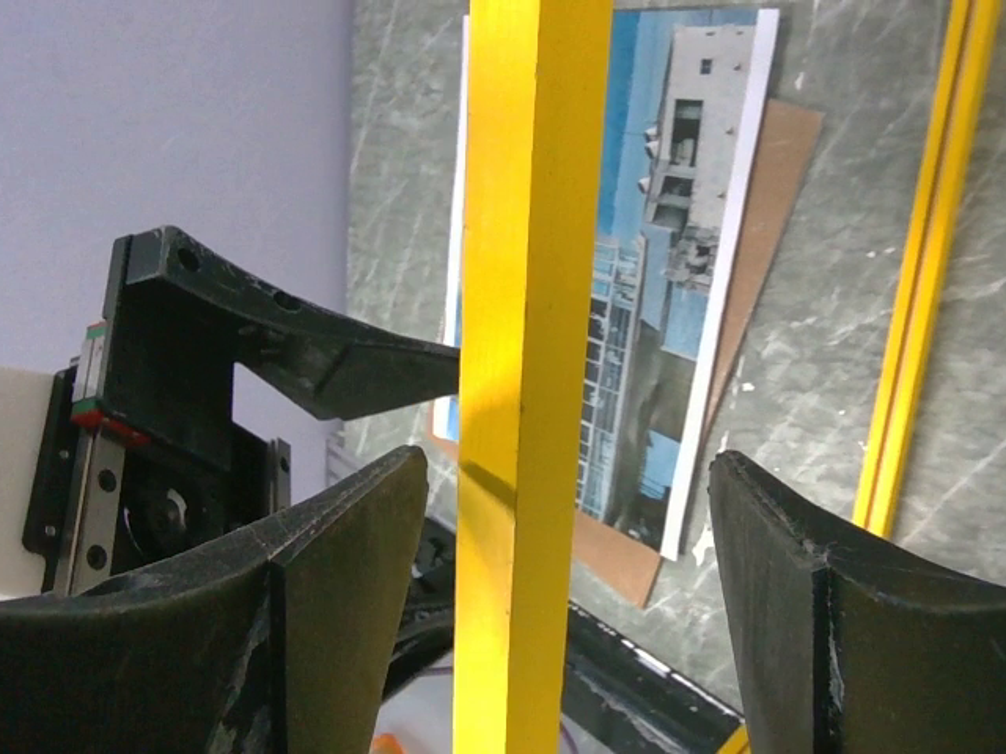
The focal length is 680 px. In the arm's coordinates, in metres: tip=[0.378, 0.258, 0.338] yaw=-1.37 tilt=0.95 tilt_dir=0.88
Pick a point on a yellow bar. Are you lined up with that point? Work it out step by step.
Yellow bar: pixel (538, 38)
Spot straight below the gripper: (567, 459)
Gap right in the image ≈ 0.009 m (measured in the arm's xy plane; from this camera angle, the point appears left of the landing spot)
Gap up in the image ≈ 0.082 m
Image right, in the arm's axes = (cos(yaw), sin(yaw)) = (cos(-1.37), sin(-1.37)) = (0.199, -0.980)
Image up, in the arm's axes = (-sin(yaw), cos(yaw)) = (0.980, 0.199)
Move = gap right × image right + gap up × image up = 0.009 × (0.199, -0.980) + 0.082 × (0.980, 0.199) = (0.082, 0.007) m
New position = tip + move = (0.378, 0.258) + (0.082, 0.007) = (0.460, 0.265) m
Length of the move = √(0.082² + 0.007²) = 0.082 m
Lined up (within 0.02 m)? 0.082 ≥ 0.02, so no
